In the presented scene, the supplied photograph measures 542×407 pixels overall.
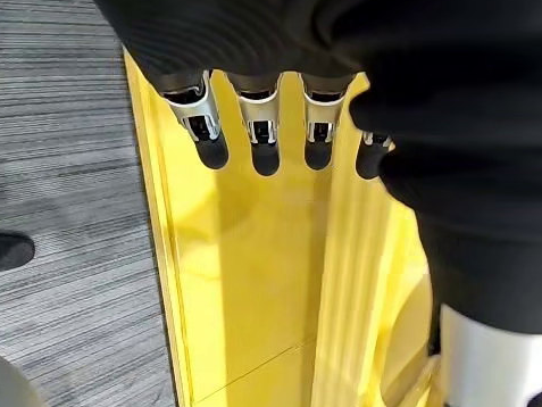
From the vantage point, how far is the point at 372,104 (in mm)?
63

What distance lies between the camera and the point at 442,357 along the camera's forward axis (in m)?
0.078

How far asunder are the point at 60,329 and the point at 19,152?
332 mm

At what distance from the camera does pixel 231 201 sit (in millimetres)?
593

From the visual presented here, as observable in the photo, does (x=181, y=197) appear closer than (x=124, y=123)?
Yes

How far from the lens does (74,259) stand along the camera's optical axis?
66.4 cm

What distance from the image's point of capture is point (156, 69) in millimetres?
93

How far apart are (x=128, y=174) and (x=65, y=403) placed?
0.493 meters

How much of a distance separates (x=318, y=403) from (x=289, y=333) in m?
0.515

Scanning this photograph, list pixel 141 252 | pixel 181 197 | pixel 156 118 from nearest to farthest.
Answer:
pixel 156 118 < pixel 181 197 < pixel 141 252

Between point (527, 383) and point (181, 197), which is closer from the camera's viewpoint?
point (527, 383)

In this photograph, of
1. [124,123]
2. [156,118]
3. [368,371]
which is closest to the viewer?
[368,371]

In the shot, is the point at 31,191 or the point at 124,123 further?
the point at 124,123

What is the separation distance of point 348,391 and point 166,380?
756 mm

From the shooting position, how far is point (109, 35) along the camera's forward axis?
621 mm

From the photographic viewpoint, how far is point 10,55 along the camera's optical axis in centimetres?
55.3

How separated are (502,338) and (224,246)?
560 mm

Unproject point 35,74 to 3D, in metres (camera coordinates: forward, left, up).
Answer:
(0.576, 0.354, 0.192)

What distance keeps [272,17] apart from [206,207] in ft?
1.668

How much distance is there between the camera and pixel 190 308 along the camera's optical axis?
1.954ft

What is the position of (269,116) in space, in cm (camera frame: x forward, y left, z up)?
(15.4, 0.0, 3.6)

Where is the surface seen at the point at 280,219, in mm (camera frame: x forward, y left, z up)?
(672, -18, -32)

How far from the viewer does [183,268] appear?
0.567 m
